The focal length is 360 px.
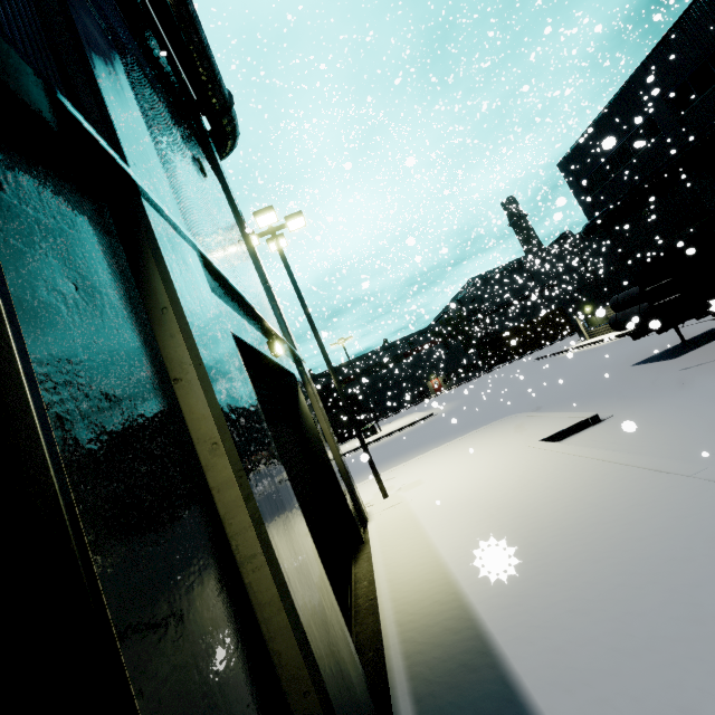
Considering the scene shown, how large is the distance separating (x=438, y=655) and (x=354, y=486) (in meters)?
6.17

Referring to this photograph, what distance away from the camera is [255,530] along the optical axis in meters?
2.14

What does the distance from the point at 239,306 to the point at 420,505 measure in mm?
6956

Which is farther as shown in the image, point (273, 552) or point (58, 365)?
point (273, 552)

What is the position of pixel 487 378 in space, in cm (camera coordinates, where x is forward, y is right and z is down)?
(4769, 1736, 276)

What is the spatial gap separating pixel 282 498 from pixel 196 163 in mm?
7160

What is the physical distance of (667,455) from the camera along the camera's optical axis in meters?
6.80

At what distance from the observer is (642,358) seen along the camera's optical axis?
1672 cm

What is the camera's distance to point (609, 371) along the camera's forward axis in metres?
17.0

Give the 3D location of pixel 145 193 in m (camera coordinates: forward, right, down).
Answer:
(2.50, -1.48, -1.15)

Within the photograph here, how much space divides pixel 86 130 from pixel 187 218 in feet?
9.36

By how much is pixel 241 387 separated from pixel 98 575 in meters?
1.87

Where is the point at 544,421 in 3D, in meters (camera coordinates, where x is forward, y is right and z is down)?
(12.02, 6.29, 2.16)

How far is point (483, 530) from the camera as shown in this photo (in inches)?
254

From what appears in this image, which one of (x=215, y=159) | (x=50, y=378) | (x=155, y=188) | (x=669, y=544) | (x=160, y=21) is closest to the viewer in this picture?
(x=50, y=378)

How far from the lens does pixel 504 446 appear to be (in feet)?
36.8

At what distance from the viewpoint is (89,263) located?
192cm

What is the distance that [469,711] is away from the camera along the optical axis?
10.6ft

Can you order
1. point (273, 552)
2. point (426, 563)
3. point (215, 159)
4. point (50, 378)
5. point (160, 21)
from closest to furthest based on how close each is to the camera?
point (50, 378) < point (273, 552) < point (426, 563) < point (160, 21) < point (215, 159)

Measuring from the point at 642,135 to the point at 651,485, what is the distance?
92.1 feet

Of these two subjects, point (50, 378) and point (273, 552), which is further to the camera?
point (273, 552)

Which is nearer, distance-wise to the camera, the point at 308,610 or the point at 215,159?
the point at 308,610

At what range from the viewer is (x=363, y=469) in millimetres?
19766
